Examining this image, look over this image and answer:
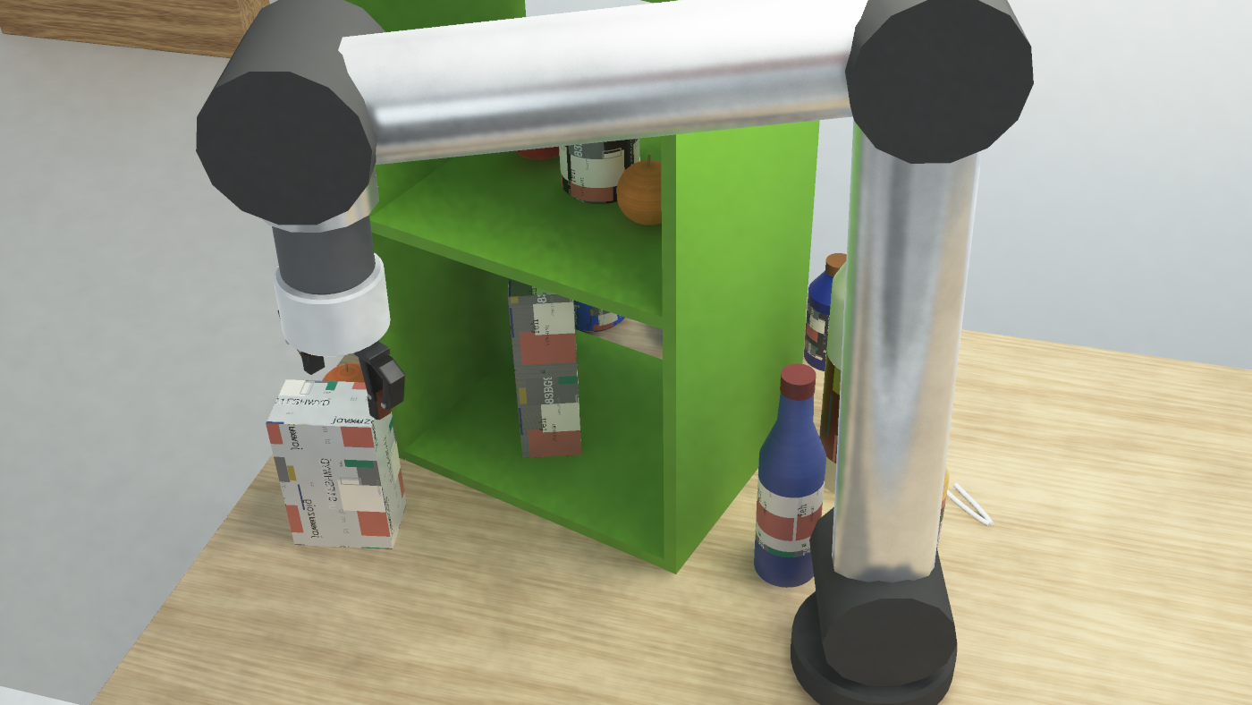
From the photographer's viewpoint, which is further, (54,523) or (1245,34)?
(54,523)

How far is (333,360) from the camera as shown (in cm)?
289.9

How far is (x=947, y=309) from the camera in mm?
930

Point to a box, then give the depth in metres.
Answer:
(545, 370), 1.340 metres

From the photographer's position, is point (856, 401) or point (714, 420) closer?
point (856, 401)

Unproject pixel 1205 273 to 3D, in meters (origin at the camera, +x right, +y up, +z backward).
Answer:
(0.787, 0.108, -1.843)

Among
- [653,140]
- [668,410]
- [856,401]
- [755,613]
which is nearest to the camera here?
[856,401]

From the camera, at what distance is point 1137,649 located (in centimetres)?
120.5

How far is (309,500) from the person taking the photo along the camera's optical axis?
1.293 m

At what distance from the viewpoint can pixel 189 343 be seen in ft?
9.717

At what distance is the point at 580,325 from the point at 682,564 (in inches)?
15.42

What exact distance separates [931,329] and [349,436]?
562 millimetres

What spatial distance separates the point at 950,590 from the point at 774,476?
0.217 meters

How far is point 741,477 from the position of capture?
1370mm

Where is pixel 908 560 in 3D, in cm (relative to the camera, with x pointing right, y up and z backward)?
(22.3, -16.4, -107.0)

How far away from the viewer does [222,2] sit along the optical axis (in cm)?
400.6

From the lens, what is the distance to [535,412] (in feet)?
4.500

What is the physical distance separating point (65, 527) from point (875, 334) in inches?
79.05
